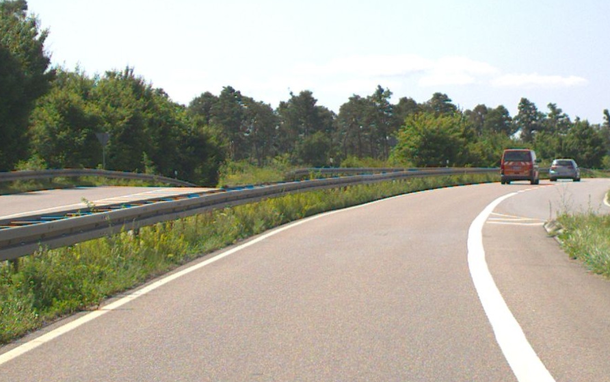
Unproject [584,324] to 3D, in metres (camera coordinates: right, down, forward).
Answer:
(2.53, 1.21, 21.20)

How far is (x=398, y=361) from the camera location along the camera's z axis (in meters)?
17.1

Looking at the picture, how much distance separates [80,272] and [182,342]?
4495mm

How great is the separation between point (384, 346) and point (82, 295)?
469cm

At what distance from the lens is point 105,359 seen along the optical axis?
16970 mm

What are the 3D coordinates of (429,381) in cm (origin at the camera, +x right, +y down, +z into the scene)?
(83, 126, 1563)

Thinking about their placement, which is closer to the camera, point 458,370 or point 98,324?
point 458,370

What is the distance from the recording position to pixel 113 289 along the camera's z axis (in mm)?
22963

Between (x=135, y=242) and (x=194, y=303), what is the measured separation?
252 cm

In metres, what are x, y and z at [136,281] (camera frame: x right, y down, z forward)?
(-1.83, 0.97, 25.51)

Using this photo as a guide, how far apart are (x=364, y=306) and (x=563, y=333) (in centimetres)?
350

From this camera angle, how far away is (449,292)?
25.6 metres

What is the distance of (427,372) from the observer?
16.3 metres

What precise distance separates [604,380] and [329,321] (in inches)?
211

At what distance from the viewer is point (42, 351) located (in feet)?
58.1

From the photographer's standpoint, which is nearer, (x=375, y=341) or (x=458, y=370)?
(x=458, y=370)

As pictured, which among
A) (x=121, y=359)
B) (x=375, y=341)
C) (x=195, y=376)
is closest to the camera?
(x=195, y=376)

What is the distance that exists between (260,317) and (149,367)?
4.83 meters

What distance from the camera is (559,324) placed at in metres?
20.9

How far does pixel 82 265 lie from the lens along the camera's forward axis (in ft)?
74.9

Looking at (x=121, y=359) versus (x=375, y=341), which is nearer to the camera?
(x=121, y=359)

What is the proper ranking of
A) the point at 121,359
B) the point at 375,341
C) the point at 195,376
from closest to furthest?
the point at 195,376 → the point at 121,359 → the point at 375,341

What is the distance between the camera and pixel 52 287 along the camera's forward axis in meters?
21.7
